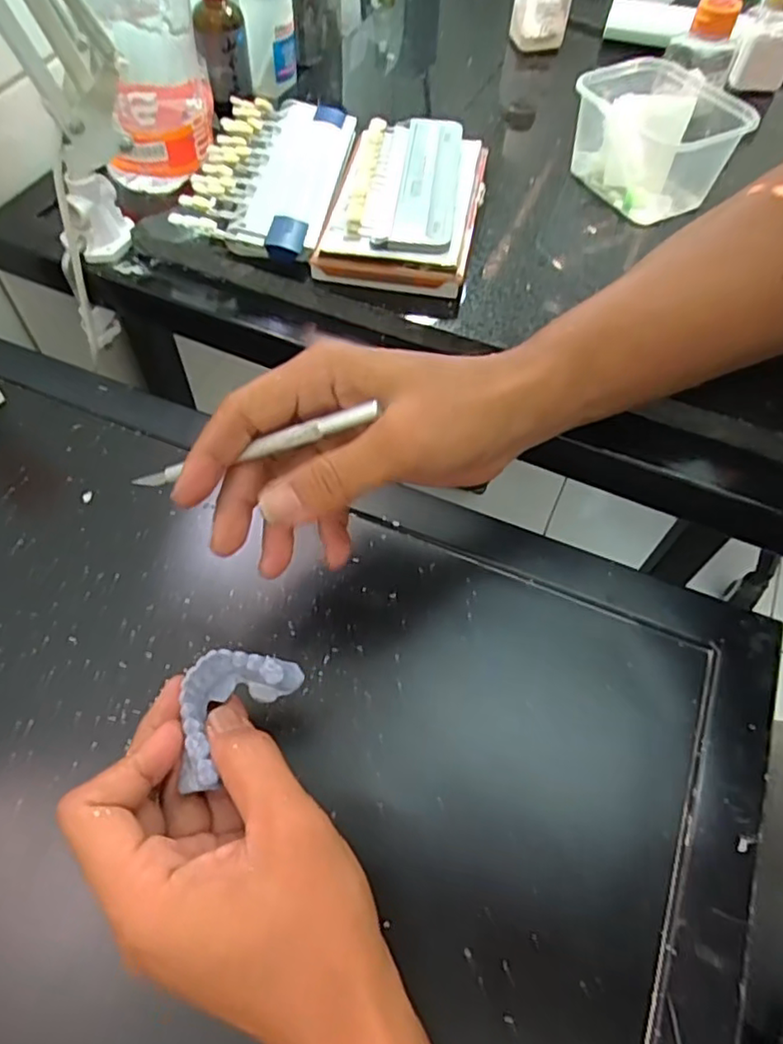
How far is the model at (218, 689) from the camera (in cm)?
27.7
